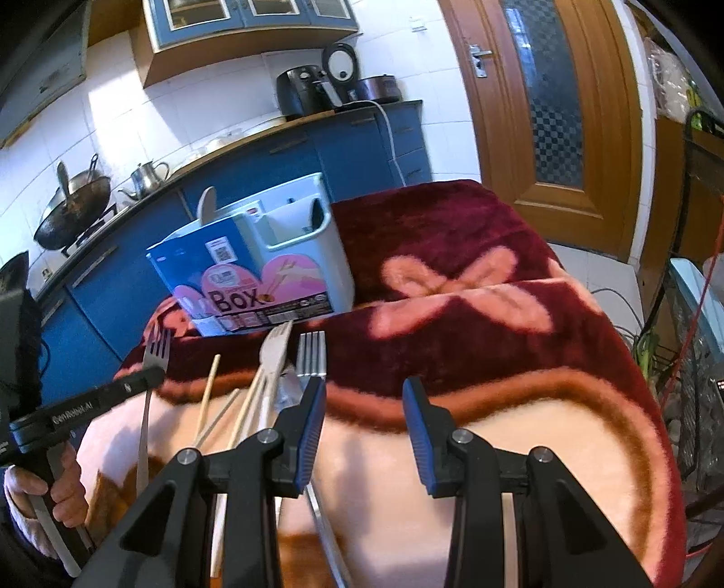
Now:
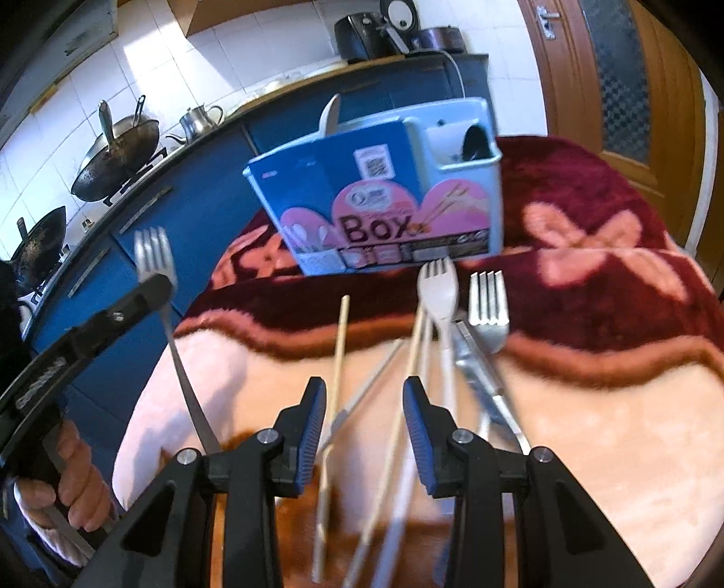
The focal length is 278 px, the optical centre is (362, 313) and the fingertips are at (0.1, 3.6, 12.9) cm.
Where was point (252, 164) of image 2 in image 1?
[150, 250]
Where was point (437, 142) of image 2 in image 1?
[287, 218]
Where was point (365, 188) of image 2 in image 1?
[218, 271]
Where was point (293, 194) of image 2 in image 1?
[178, 274]
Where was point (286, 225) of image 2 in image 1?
[178, 297]
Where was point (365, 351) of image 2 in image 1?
[221, 398]
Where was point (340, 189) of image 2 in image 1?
[203, 272]
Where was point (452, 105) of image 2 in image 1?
[299, 183]
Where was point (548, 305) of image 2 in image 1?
[366, 356]
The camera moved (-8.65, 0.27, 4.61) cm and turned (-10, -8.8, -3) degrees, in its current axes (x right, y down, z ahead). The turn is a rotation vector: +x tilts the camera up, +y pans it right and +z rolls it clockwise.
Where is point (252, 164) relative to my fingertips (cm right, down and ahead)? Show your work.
Match in image 1: (150, 250)
Lens distortion: too large to triangulate
Estimated depth ≈ 17.3 cm
Right of the camera ≈ -8.2 cm
Down from the camera ≈ -11.1 cm
From the fingertips = (right, down, depth) - fingertips = (-8.2, -11.1, 17.3) - (0.1, 3.6, 12.9) = (-8.3, -14.7, 4.4) cm
Is that point where the fingertips would close? no
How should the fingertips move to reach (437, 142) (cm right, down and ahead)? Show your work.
Match in image 1: (287, 218)
Lens distortion: too large to triangulate
Estimated depth ≈ 18.7 cm
Right of the camera ≈ 6.0 cm
Down from the camera ≈ -13.8 cm
From the fingertips = (right, down, depth) - fingertips = (6.0, -13.8, 18.7) - (0.1, 3.6, 12.9) = (5.9, -17.4, 5.8) cm
Is that point where the fingertips would close? no
